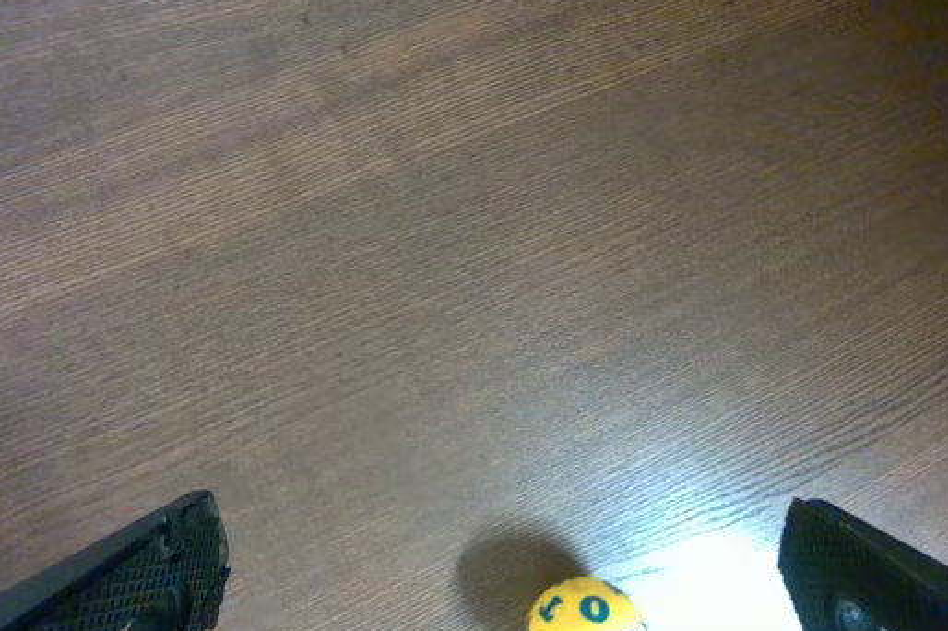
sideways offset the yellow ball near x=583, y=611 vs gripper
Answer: Right by 1.4 in.
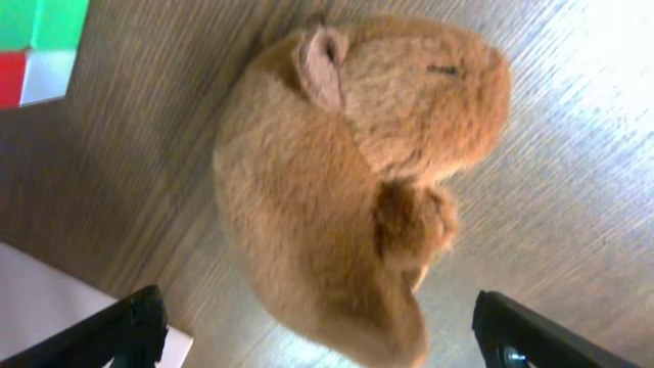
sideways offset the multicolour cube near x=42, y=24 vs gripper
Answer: Left by 4.2 in.
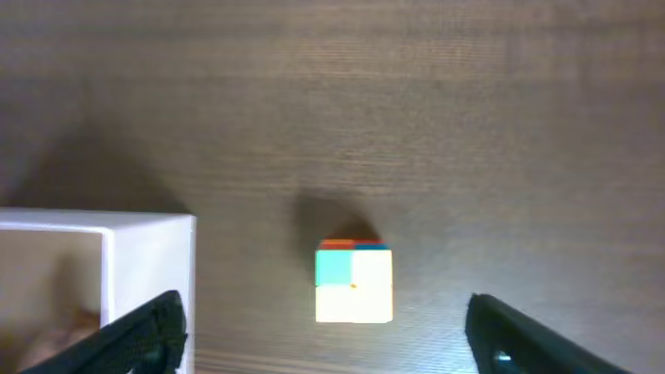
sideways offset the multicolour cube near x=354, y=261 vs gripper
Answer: Right by 0.6 in.
